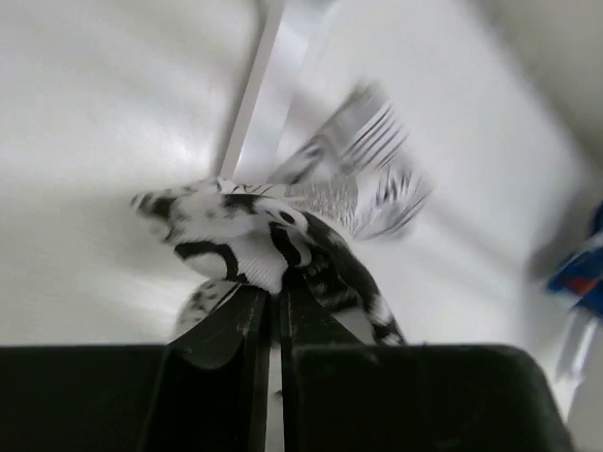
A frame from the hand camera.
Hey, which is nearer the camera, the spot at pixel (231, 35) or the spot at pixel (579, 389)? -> The spot at pixel (231, 35)
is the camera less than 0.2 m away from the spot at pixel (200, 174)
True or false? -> False
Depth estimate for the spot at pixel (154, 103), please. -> Around 0.262 m
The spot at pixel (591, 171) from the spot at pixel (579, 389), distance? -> Around 0.410 m
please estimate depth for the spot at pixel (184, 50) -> Around 0.272 m
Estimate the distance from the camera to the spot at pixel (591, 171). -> Around 0.675 m
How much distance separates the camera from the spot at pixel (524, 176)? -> Around 0.549 m
